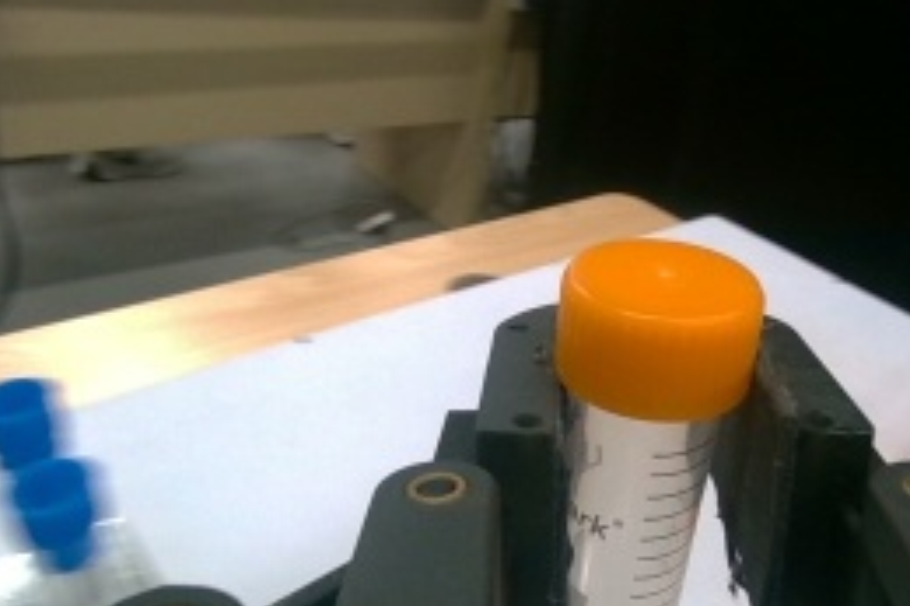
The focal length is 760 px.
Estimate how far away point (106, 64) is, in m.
1.293
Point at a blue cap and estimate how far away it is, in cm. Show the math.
Position in the image: (50, 495)
Opposite edges: (54, 460), (54, 565)
Size in the image = 565 - 460 = 105 px
Real size ~ 2.0 cm
Depth = focal length * real size / size in the image = 760 * 2.0 / 105 = 14.5 cm
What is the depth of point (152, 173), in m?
2.038
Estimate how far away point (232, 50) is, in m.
1.417
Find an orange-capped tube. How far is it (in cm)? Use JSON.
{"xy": [659, 299], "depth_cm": 8.4}
